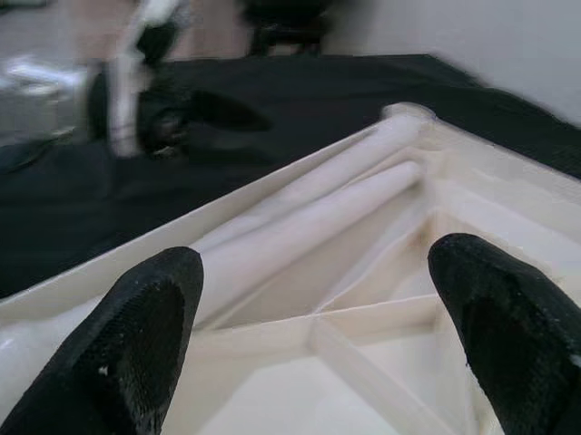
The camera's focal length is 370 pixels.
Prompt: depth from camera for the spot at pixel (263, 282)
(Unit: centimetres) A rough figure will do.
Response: about 23 cm

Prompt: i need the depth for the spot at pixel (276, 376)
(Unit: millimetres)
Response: about 204 mm

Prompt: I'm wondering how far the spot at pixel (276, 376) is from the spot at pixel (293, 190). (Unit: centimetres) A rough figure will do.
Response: about 15 cm

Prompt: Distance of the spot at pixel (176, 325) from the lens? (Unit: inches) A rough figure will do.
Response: about 3 in

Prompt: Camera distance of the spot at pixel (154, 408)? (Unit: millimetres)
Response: about 71 mm

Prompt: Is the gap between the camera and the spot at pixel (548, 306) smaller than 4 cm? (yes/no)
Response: no

